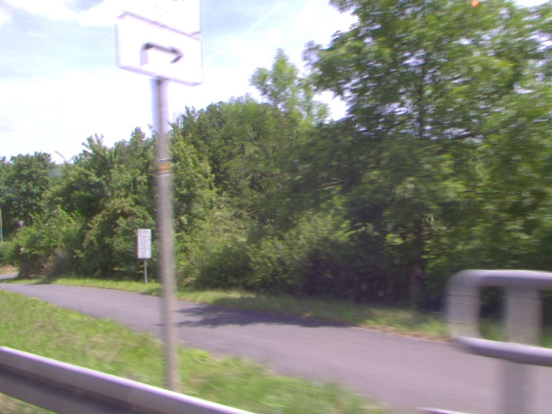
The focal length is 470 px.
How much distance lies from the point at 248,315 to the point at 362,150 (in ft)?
11.6

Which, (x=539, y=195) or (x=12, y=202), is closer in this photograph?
(x=539, y=195)

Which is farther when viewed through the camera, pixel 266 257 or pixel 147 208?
pixel 147 208

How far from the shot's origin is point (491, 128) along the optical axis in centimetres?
644

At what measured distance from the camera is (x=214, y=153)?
39.3m

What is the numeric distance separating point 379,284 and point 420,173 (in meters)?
3.14

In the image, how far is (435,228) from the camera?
1093 centimetres

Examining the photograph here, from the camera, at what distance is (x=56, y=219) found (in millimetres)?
28840

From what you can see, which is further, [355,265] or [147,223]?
[147,223]

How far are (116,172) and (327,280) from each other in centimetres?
1526

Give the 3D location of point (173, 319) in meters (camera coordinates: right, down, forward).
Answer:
(-1.83, 1.96, 8.83)

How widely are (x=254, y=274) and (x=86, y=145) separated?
14.0 metres

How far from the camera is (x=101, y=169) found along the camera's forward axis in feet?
75.6

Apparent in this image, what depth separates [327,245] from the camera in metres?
11.5

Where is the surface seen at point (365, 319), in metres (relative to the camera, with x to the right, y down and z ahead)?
(1.41, 1.69, 7.20)

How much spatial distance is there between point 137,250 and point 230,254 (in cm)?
597

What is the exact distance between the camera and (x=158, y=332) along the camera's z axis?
759 centimetres

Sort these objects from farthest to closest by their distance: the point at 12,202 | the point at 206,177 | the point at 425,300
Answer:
1. the point at 12,202
2. the point at 206,177
3. the point at 425,300

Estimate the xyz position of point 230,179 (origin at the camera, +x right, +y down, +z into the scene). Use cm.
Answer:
(-356, -215, 3978)

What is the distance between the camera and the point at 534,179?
6.77m

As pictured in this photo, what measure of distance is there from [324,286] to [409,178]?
14.6ft

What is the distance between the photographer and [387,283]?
947 centimetres

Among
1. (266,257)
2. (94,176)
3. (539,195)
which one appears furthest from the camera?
(94,176)
